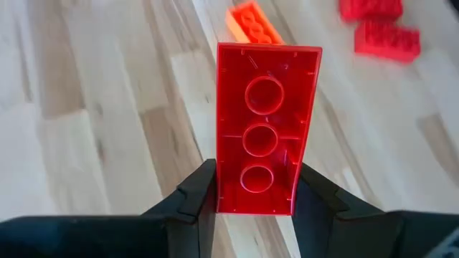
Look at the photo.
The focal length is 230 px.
The red block at (267, 72) has a width of 0.03 m.
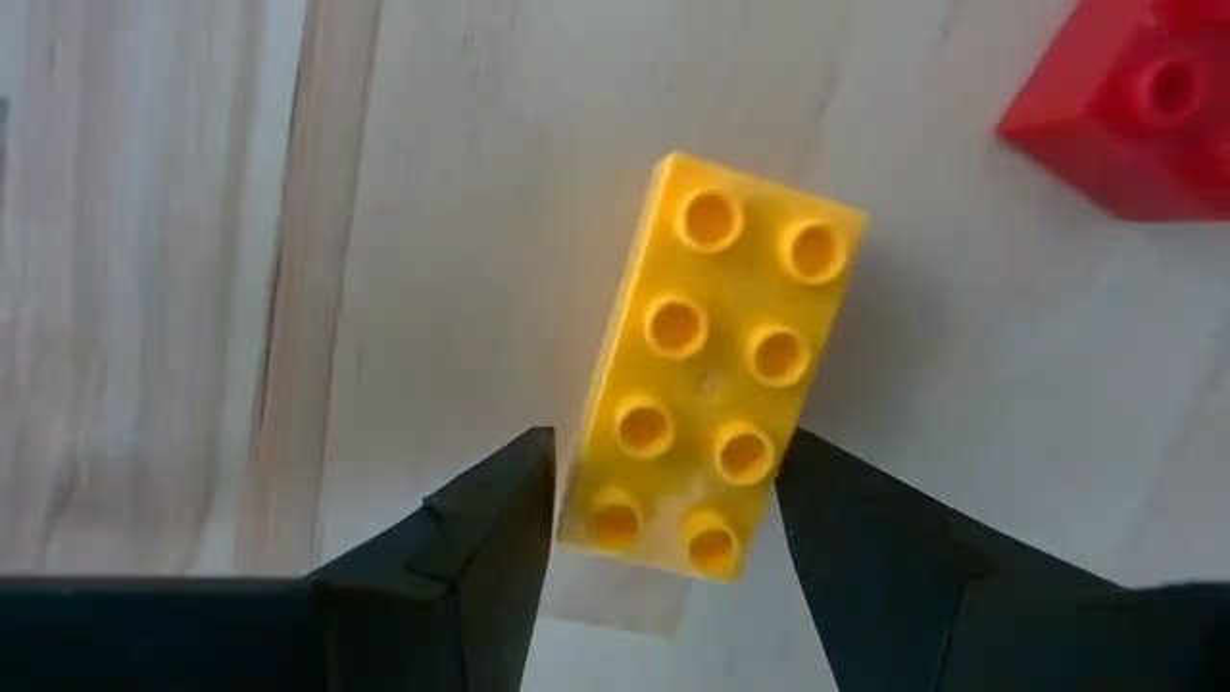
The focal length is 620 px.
The yellow block at (737, 275) has a width of 0.03 m.
